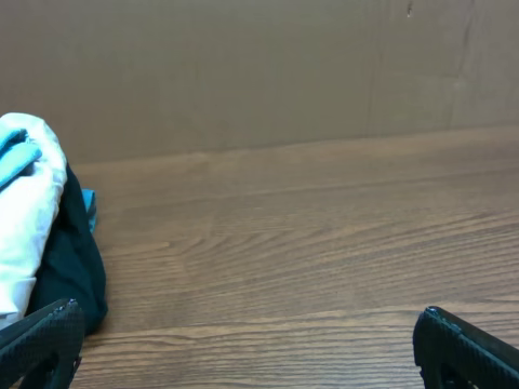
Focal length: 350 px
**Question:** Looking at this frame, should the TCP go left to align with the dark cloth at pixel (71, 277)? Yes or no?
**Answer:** Yes.

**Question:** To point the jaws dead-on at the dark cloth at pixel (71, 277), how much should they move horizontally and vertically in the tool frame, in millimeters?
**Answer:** left by 142 and down by 108

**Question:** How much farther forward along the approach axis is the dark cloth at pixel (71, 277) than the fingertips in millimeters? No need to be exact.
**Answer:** 149

